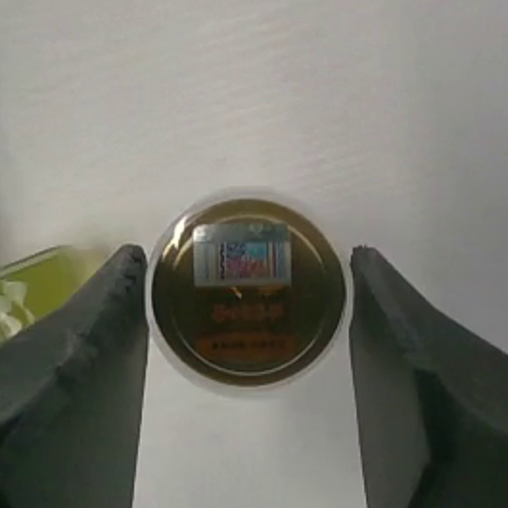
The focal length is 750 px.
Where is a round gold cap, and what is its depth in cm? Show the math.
Location: (248, 290)
Endpoints: (236, 386), (255, 198)
Size in pixels = sqrt((255 - 236)^2 + (386 - 198)^2) = 189 px
Actual size ≈ 3.5 cm
Distance from the camera = focal length * actual size / size in pixels = 750 * 3.5 / 189 = 13.9 cm
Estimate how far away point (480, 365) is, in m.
0.088
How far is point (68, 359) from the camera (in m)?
0.089
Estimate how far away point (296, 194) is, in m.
0.264
